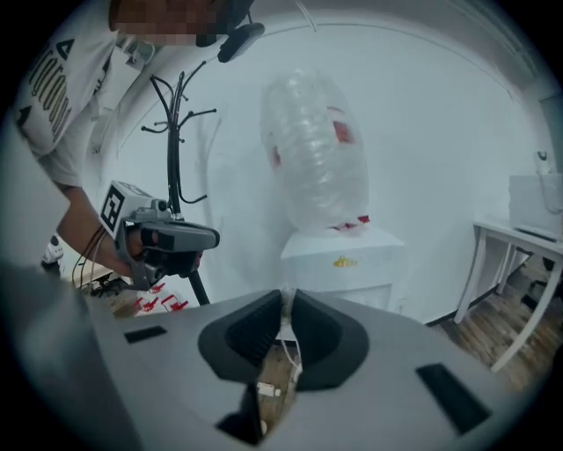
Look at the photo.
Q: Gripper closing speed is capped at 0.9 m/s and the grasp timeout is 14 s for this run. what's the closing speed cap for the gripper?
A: The gripper closing speed is capped at 0.9 m/s.
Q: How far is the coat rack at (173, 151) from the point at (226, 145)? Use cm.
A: 26.1 cm
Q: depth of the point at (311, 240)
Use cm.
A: 35.2 cm
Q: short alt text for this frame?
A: Fisheye gripper view of a white-walled room
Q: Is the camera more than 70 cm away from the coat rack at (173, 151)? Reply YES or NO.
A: NO
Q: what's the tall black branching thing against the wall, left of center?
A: a coat rack
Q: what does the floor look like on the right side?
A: It has a brown wood-look finish.
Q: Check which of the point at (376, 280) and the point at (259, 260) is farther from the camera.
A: the point at (259, 260)
